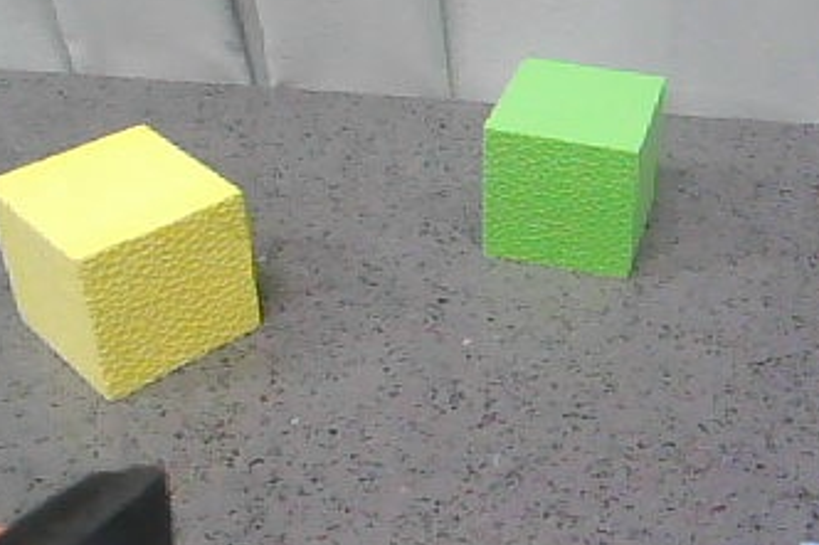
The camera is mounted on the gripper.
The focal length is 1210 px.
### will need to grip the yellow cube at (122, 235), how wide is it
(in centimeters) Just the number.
9.0

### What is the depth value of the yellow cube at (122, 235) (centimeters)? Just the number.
38.9

